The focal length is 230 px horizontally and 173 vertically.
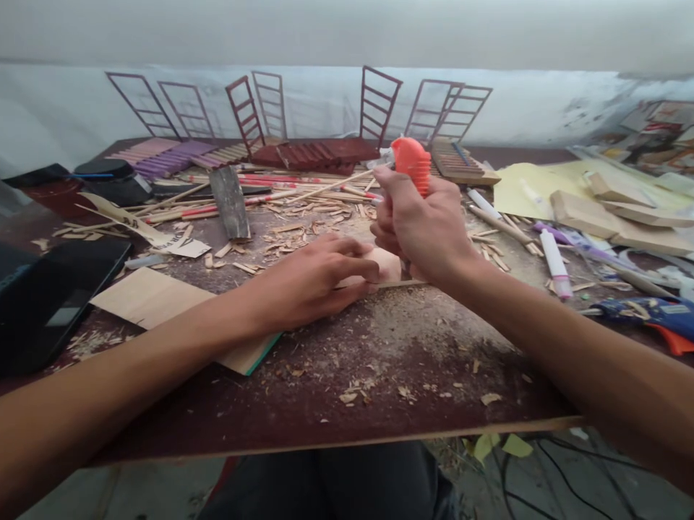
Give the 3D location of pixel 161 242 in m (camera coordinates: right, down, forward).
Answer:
(-0.214, -0.028, 0.268)

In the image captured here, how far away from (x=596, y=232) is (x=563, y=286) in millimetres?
145

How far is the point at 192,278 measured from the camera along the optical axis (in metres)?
0.24

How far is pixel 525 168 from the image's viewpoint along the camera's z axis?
0.42 metres

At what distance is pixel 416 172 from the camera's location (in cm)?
17.2

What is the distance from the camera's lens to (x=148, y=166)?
0.35 m

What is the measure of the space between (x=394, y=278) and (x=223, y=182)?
0.28 metres

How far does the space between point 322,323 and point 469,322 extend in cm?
14.4

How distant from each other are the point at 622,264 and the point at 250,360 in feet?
1.44

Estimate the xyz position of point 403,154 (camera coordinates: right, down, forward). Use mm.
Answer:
(43, -106, 177)

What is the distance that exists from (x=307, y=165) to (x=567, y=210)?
0.38 m

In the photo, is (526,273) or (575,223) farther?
(575,223)

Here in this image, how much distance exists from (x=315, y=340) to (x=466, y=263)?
0.15m

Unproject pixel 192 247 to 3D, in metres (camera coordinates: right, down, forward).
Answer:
(-0.177, -0.019, 0.266)

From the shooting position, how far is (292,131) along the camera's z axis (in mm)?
493

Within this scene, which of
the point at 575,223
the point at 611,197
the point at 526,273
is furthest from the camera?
the point at 611,197

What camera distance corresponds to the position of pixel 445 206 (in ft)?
0.55

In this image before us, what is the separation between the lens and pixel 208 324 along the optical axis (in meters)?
0.15

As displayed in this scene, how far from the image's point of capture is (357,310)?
9.14 inches

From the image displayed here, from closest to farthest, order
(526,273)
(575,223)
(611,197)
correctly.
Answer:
(526,273) → (575,223) → (611,197)

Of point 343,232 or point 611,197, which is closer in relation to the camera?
point 343,232

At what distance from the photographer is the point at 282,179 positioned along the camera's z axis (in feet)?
1.20
